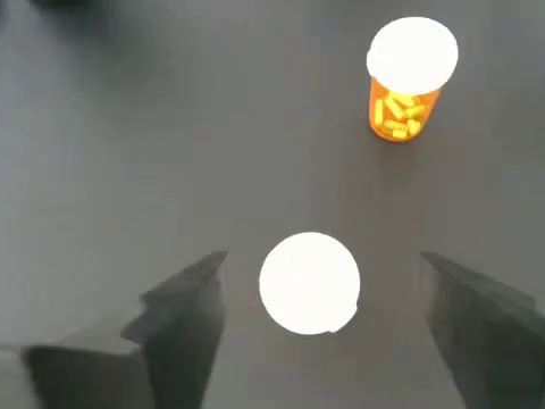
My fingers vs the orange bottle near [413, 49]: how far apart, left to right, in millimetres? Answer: 57 mm to the right.
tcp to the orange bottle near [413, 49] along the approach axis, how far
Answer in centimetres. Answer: Approx. 11.7 cm.
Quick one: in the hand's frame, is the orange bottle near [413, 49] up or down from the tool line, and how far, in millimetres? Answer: 68 mm up.
